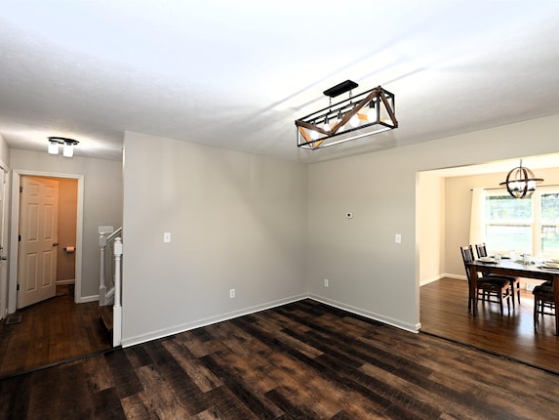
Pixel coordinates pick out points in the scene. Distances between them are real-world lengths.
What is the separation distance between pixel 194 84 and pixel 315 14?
3.67 ft

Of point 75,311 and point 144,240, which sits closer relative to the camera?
point 144,240

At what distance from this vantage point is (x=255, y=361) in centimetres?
294

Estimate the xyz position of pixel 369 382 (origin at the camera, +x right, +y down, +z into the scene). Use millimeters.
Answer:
(799, 1529, 2557)

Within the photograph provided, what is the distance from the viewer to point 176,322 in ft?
12.1

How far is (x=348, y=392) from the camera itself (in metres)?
2.43

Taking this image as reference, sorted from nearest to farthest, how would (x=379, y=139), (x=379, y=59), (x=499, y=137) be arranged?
(x=379, y=59) < (x=499, y=137) < (x=379, y=139)

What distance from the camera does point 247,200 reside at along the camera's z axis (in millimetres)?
4417

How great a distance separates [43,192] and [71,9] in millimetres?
4744

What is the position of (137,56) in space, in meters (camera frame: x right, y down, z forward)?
(-0.87, -0.94, 1.78)

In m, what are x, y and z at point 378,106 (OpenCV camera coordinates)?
(0.60, -0.63, 1.76)

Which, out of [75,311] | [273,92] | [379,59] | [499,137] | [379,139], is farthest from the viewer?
[75,311]

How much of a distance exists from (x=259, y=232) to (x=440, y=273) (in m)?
4.97

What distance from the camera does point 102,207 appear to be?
200 inches

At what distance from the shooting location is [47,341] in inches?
134

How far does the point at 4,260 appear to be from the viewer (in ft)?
13.2

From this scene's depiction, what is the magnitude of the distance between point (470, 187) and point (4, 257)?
28.2ft

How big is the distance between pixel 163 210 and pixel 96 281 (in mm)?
2503

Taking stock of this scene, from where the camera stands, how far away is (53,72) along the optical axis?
200 centimetres

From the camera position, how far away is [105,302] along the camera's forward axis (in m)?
4.46

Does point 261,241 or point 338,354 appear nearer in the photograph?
point 338,354

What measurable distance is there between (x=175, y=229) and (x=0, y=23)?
2.50 metres

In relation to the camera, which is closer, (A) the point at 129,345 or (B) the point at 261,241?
(A) the point at 129,345
